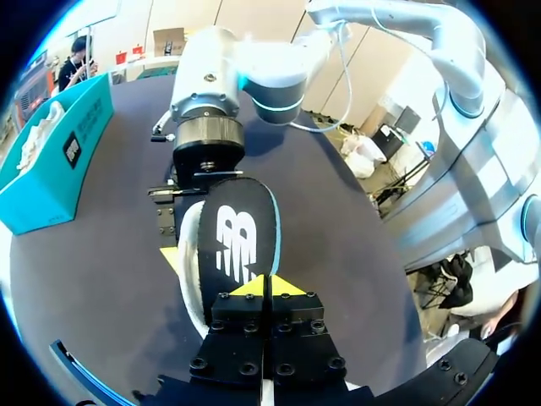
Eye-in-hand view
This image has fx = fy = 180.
| camera distance difference the surface at (187, 76) vs the black insole near (237, 245) (centimetres) | 5 |
| camera distance difference the surface at (361, 182) vs the surface at (192, 173) (centimetres) | 165 |
| camera distance difference the surface at (402, 183) vs the surface at (294, 134) (centimetres) | 57 |
| camera distance difference the surface at (333, 104) vs the surface at (405, 251) (centimetres) | 155 |
| d(the surface at (333, 104), the black insole near (237, 245)) (centimetres) | 264 |
| straight-line distance the surface at (402, 183) to the surface at (294, 134) (centimetres) | 107 |
